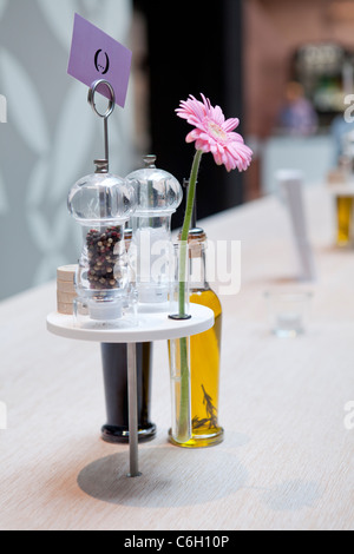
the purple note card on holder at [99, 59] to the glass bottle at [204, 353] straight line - 29 cm
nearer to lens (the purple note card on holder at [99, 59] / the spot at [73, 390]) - the purple note card on holder at [99, 59]
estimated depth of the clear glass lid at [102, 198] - 101 cm
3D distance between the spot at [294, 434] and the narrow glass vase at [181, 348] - 19 cm
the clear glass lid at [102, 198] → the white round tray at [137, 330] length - 12 cm
